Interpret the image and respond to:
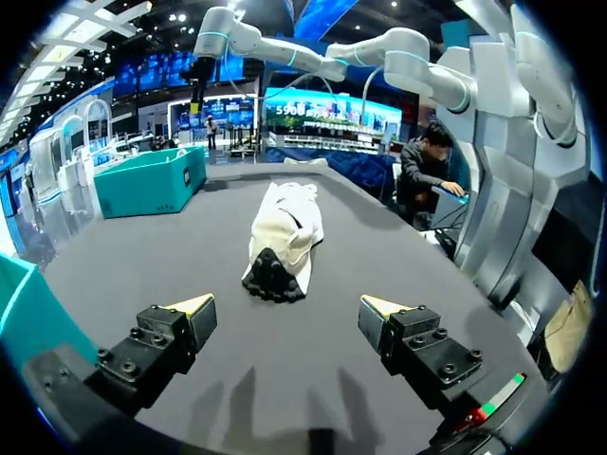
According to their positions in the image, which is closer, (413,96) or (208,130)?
(413,96)

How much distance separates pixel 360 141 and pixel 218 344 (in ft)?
9.41

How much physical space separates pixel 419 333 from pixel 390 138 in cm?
284.4

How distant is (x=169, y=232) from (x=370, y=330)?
43.7 cm

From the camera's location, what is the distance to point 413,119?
3.57 metres

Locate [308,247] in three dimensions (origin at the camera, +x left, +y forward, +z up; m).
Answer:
(-0.015, 0.263, -0.027)

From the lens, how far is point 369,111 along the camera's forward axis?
228.0 centimetres

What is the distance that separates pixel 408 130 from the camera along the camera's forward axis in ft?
12.16

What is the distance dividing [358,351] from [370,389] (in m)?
0.05

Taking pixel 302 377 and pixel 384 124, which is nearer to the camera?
pixel 302 377

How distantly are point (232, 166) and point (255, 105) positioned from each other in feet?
16.71

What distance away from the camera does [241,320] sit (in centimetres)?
22.0

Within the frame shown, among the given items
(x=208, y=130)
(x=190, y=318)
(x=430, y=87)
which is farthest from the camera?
(x=208, y=130)

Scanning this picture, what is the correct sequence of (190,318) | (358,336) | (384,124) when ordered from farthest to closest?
(384,124)
(358,336)
(190,318)

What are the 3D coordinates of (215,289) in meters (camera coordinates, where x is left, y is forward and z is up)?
(0.116, 0.261, -0.089)

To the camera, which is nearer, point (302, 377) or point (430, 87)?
point (302, 377)

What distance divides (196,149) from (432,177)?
1.36 m

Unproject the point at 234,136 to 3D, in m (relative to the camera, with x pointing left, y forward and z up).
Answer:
(1.795, 5.165, 2.588)

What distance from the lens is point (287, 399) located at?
13.7 centimetres

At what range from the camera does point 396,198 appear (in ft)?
5.47

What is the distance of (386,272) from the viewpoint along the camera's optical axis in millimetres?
313

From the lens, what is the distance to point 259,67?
408.6 cm

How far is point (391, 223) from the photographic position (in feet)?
1.58
